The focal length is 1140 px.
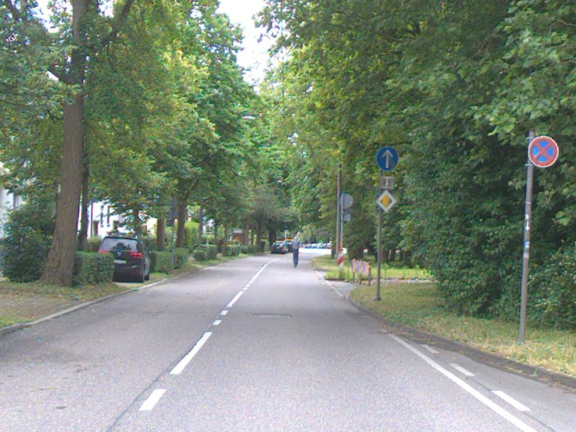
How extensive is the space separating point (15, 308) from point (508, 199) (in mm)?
10945

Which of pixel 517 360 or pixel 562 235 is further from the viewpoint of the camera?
pixel 562 235

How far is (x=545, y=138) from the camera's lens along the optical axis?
1874 cm

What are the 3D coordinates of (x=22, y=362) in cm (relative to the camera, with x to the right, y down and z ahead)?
(-346, 183, 1486)

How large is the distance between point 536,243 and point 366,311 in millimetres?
8040

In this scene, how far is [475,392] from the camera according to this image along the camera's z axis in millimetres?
12437

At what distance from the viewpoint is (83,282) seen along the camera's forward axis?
99.1 ft

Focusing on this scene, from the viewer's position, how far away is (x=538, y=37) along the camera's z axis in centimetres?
1878

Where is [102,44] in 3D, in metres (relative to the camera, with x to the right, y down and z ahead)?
(-4.69, -4.11, 28.93)

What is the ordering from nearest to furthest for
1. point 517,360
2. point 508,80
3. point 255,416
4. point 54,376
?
1. point 255,416
2. point 54,376
3. point 517,360
4. point 508,80

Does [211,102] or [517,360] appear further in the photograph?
[211,102]

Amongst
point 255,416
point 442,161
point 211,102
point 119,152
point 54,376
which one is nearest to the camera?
point 255,416

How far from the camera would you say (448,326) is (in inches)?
795

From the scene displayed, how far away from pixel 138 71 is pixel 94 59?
4.67 ft

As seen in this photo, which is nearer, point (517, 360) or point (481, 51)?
point (517, 360)

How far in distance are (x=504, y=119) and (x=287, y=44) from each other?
11432mm

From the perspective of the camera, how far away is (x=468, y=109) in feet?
71.9

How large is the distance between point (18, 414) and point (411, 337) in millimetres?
10920

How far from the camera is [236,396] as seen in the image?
464 inches

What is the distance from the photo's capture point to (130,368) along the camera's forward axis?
565 inches

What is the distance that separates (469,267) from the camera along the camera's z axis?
21.3 m

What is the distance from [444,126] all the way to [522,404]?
11.4 metres

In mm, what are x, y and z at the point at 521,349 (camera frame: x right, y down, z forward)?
(3271, 1787, 15899)
